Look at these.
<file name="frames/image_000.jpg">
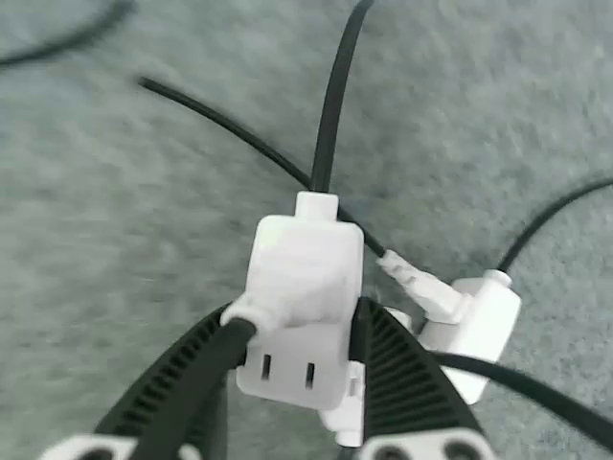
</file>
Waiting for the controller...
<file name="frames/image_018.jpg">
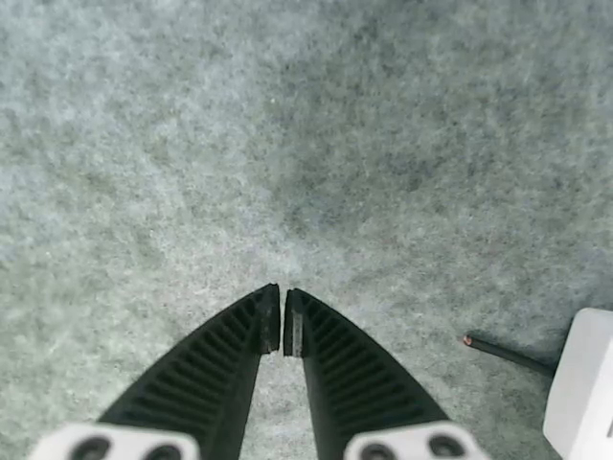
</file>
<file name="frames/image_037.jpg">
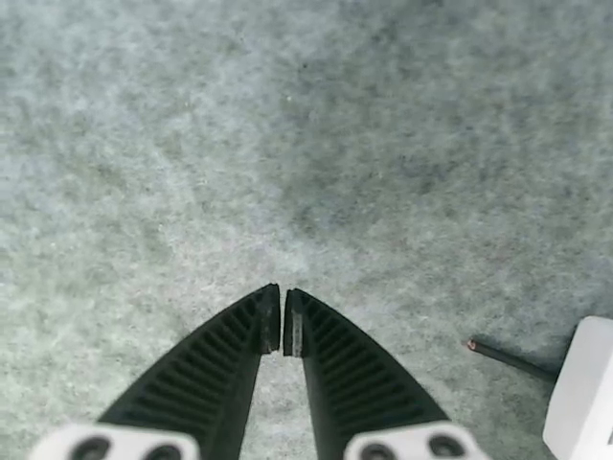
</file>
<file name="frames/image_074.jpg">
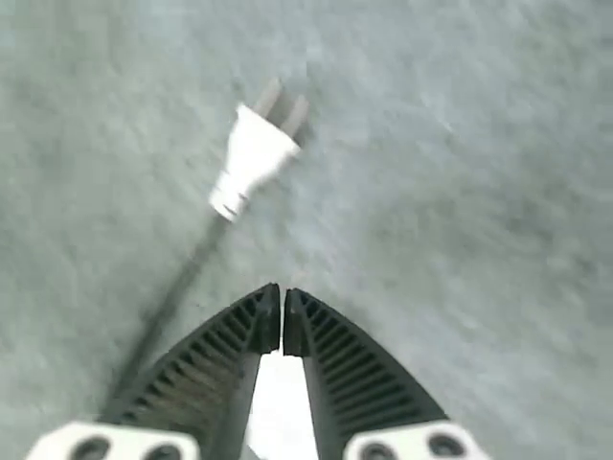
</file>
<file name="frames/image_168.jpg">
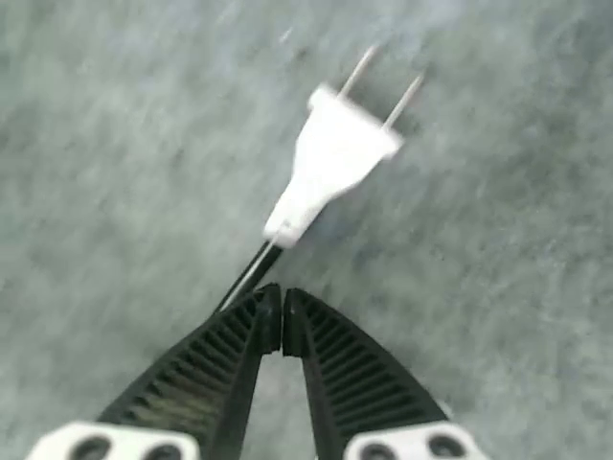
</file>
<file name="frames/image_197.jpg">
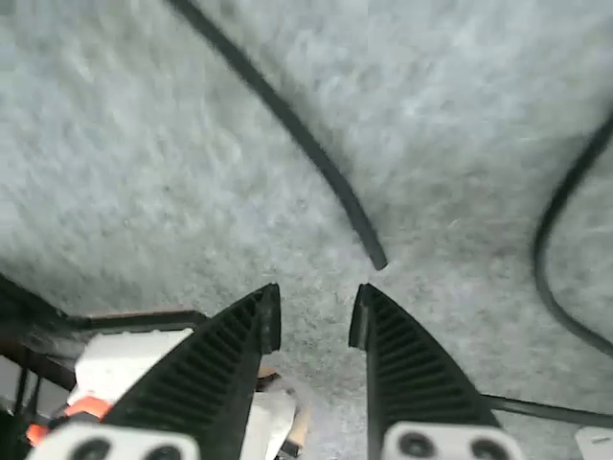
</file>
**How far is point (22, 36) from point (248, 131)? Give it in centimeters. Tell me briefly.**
~6.5 cm

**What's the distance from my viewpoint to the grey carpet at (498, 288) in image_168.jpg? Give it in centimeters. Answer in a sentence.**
The depth is 11.9 cm.

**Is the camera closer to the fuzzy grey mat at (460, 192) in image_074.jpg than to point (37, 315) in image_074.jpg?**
Yes

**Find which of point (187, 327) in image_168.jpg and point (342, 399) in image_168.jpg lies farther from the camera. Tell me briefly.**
Point (187, 327) in image_168.jpg, I'd say.

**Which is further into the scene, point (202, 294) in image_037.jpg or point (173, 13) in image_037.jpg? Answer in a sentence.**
Point (202, 294) in image_037.jpg is the farther one.

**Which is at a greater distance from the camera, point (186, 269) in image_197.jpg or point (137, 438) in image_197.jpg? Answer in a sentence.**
I think point (186, 269) in image_197.jpg.

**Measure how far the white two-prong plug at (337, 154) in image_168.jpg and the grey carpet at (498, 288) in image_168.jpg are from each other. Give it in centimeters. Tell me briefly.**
roughly 5.9 cm

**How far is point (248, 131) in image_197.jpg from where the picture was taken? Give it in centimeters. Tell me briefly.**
Looks like 12.5 cm.

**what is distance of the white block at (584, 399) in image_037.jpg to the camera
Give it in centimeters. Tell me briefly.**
Somewhere near 13.3 cm.

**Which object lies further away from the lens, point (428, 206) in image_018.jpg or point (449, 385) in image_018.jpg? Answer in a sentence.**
Point (449, 385) in image_018.jpg, it's more distant.

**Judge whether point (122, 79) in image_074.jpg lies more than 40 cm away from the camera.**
No

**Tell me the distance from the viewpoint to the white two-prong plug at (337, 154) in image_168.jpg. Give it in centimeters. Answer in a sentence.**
I'd say 10.2 cm.

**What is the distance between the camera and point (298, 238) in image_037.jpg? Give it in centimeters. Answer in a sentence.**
Its depth is about 13.8 cm.

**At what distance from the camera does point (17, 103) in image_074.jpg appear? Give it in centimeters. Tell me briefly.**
About 18.7 cm from the camera.

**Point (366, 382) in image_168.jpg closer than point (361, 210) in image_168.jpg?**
Yes

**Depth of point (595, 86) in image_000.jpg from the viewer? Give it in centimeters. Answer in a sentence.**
It's roughly 22.0 cm from the lens.

